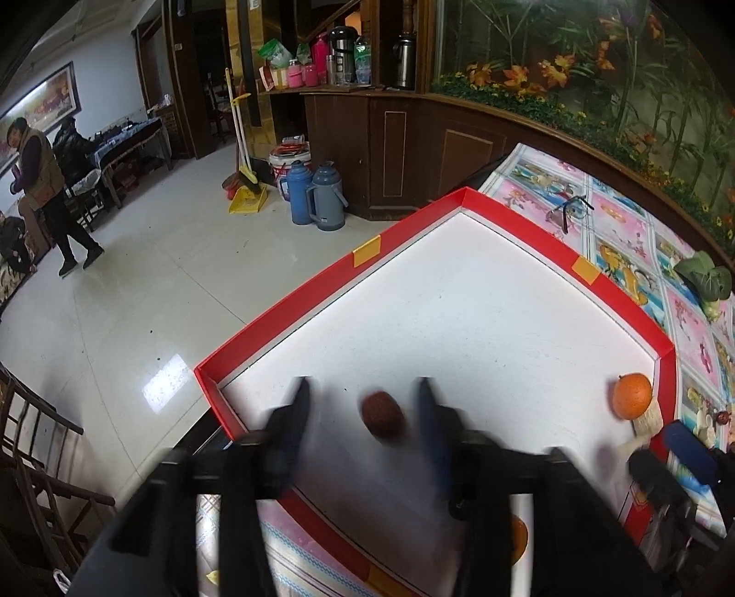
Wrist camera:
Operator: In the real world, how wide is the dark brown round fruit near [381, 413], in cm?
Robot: 1.9 centimetres.
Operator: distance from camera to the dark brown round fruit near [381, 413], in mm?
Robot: 131 millimetres.
